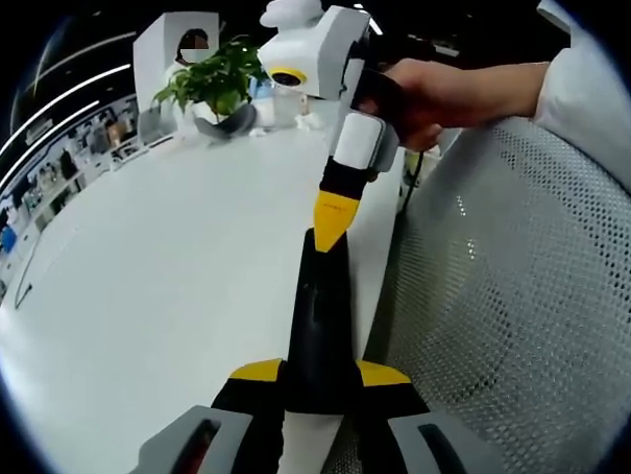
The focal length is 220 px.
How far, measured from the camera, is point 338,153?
0.483 feet

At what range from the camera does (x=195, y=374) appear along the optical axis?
0.364 feet

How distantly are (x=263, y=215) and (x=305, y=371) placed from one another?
0.179m

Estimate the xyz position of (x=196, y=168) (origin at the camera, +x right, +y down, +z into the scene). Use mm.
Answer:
(-240, -141, 385)

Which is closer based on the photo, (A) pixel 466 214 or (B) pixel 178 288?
(A) pixel 466 214

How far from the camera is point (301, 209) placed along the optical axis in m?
0.249

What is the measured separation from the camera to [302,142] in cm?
45.2

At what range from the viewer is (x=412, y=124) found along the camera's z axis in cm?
15.1

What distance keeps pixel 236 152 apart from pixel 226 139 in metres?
0.145

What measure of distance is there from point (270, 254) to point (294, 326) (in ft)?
0.265

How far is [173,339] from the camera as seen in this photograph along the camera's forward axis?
0.423ft

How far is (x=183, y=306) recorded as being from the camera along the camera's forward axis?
0.153 m

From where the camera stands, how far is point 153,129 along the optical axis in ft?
6.302

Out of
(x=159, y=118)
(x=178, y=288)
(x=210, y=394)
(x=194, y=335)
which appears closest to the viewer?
(x=210, y=394)

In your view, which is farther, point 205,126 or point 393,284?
point 205,126

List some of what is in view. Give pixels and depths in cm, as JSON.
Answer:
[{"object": "black remote control", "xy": [319, 316], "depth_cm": 12.6}, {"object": "white counter", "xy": [154, 285], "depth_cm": 16.8}]

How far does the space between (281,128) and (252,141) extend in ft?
0.391

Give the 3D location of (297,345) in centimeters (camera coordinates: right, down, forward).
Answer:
(-1.0, 6.0, 11.3)
